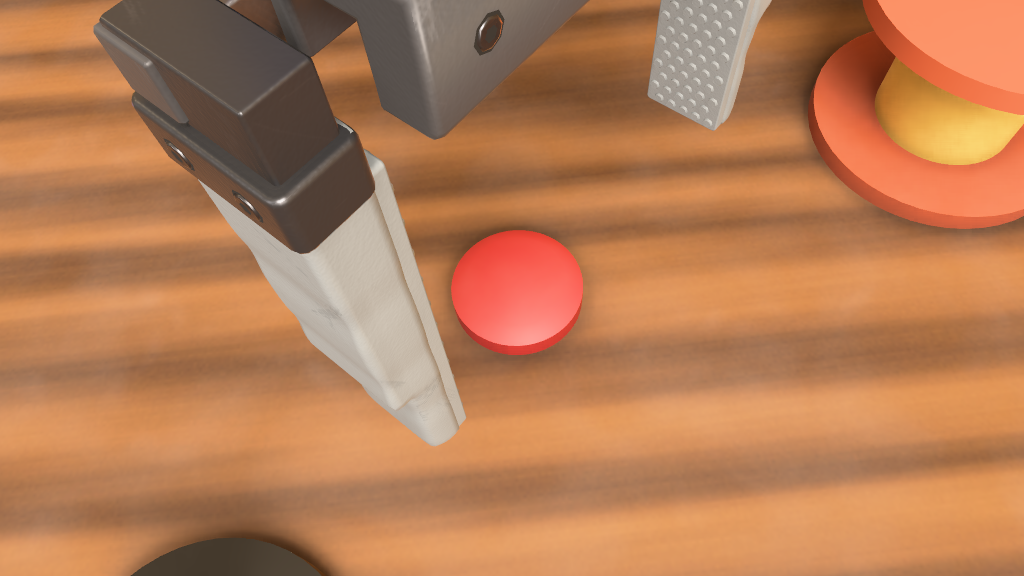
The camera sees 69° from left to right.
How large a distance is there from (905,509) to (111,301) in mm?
290

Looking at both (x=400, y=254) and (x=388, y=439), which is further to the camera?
(x=388, y=439)

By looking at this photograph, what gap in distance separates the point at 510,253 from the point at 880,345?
13.5cm

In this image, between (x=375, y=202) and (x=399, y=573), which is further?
(x=399, y=573)

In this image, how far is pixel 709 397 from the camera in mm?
256

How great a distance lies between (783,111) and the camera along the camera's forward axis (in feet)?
1.03

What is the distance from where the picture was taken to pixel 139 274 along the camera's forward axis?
0.29m

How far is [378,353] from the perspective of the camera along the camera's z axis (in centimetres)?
12.1

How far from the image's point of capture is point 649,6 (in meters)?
0.35

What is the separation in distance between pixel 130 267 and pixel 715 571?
0.793 ft

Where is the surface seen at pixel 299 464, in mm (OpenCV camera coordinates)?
(-72, 60, 252)

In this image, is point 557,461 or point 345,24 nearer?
point 345,24

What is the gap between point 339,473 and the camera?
0.818 ft

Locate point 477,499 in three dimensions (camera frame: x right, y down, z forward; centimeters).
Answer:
(-1.1, 6.9, 24.3)

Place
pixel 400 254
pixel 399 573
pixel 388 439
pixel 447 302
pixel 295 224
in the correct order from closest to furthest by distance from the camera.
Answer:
pixel 295 224, pixel 400 254, pixel 399 573, pixel 388 439, pixel 447 302

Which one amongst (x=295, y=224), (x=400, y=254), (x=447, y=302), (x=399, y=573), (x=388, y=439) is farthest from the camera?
(x=447, y=302)

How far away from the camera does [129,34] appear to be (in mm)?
78

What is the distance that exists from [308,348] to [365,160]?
0.20 metres

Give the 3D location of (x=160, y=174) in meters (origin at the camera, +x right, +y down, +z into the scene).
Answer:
(-0.148, -0.048, 0.314)

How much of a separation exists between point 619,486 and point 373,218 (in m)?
0.17

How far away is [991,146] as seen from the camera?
27.8cm

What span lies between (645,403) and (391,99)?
0.636ft

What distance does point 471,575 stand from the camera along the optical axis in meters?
0.23
